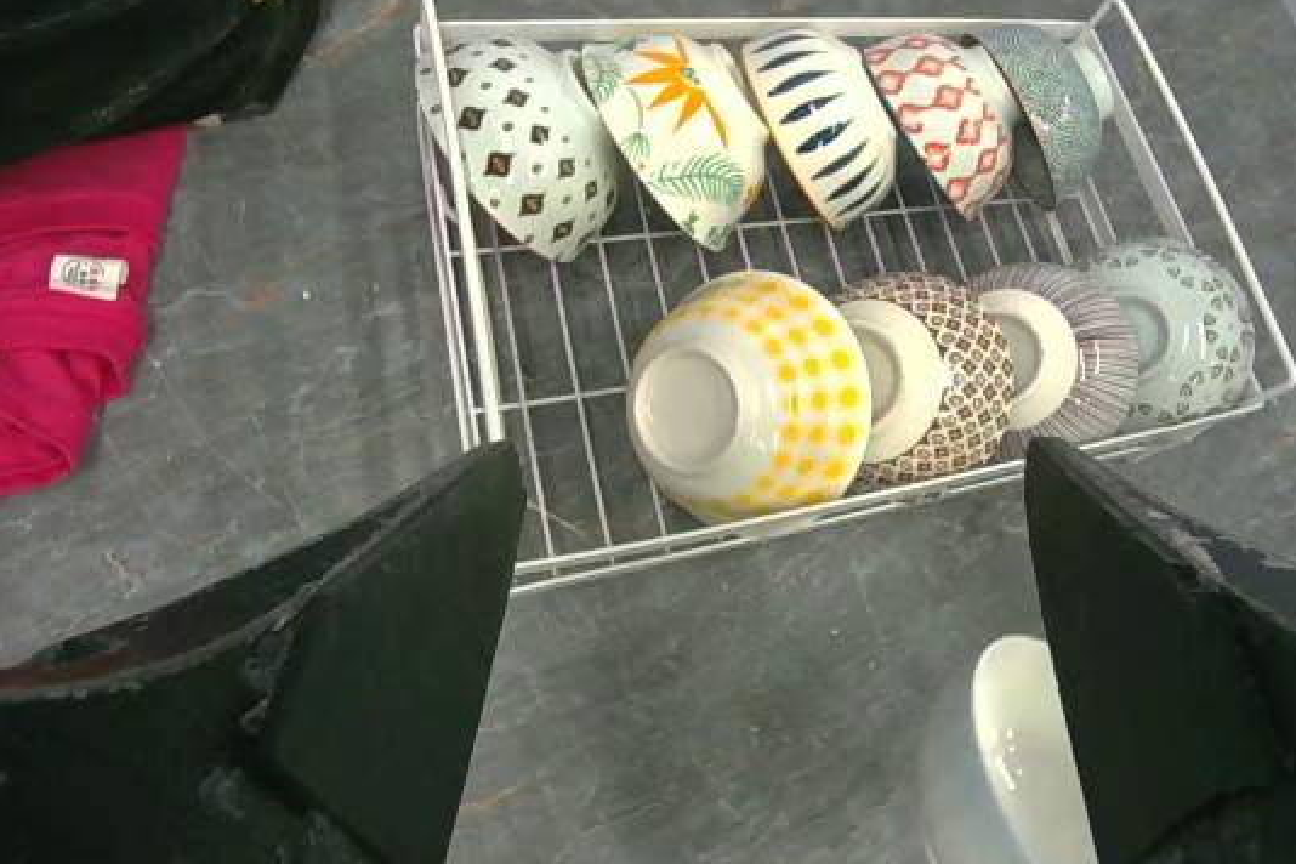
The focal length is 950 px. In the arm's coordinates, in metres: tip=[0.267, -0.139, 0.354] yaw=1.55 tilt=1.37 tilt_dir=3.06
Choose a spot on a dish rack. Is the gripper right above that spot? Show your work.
Dish rack: pixel (544, 338)
Where the gripper would land: (558, 706)
Gap right in the picture: about -0.027 m
Gap up in the picture: about 0.184 m
Picture right, in the arm's axes = (cos(yaw), sin(yaw)) = (cos(1.55), sin(1.55)) = (0.021, 1.000)
Picture up, in the arm's axes = (-sin(yaw), cos(yaw)) = (-1.000, 0.021)
Move = gap right * picture right + gap up * picture up = -0.027 * (0.021, 1.000) + 0.184 * (-1.000, 0.021) = (-0.185, -0.023) m
New position = tip + move = (0.267, -0.139) + (-0.185, -0.023) = (0.082, -0.162) m
Length of the move = sqrt((-0.185)^2 + (-0.023)^2) = 0.186 m
Lined up (within 0.02 m)? 0.186 >= 0.02, so no
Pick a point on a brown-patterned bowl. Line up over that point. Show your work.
Brown-patterned bowl: pixel (940, 357)
Where the gripper would land: (558, 706)
Gap right in the picture: about 0.138 m
Gap up in the picture: about 0.133 m
Picture right, in the arm's axes = (cos(yaw), sin(yaw)) = (cos(1.55), sin(1.55)) = (0.021, 1.000)
Picture up, in the arm's axes = (-sin(yaw), cos(yaw)) = (-1.000, 0.021)
Move = gap right * picture right + gap up * picture up = 0.138 * (0.021, 1.000) + 0.133 * (-1.000, 0.021) = (-0.130, 0.141) m
New position = tip + move = (0.267, -0.139) + (-0.130, 0.141) = (0.137, 0.002) m
Length of the move = sqrt((-0.130)^2 + 0.141^2) = 0.192 m
Lined up to begin with (within 0.02 m)? 0.192 >= 0.02, so no
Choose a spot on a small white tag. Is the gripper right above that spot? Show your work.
Small white tag: pixel (86, 277)
Where the gripper would land: (558, 706)
Gap right in the picture: about -0.231 m
Gap up in the picture: about 0.169 m
Picture right, in the arm's axes = (cos(yaw), sin(yaw)) = (cos(1.55), sin(1.55)) = (0.021, 1.000)
Picture up, in the arm's axes = (-sin(yaw), cos(yaw)) = (-1.000, 0.021)
Move = gap right * picture right + gap up * picture up = -0.231 * (0.021, 1.000) + 0.169 * (-1.000, 0.021) = (-0.174, -0.227) m
New position = tip + move = (0.267, -0.139) + (-0.174, -0.227) = (0.093, -0.366) m
Length of the move = sqrt((-0.174)^2 + (-0.227)^2) = 0.286 m
Lined up (within 0.02 m)? 0.286 >= 0.02, so no
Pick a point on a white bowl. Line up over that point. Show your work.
White bowl: pixel (826, 115)
Where the gripper would land: (558, 706)
Gap right in the picture: about 0.088 m
Gap up in the picture: about 0.258 m
Picture right, in the arm's axes = (cos(yaw), sin(yaw)) = (cos(1.55), sin(1.55)) = (0.021, 1.000)
Picture up, in the arm's axes = (-sin(yaw), cos(yaw)) = (-1.000, 0.021)
Move = gap right * picture right + gap up * picture up = 0.088 * (0.021, 1.000) + 0.258 * (-1.000, 0.021) = (-0.256, 0.093) m
New position = tip + move = (0.267, -0.139) + (-0.256, 0.093) = (0.011, -0.046) m
Length of the move = sqrt((-0.256)^2 + 0.093^2) = 0.272 m
Lined up to begin with (within 0.02 m)? 0.272 >= 0.02, so no
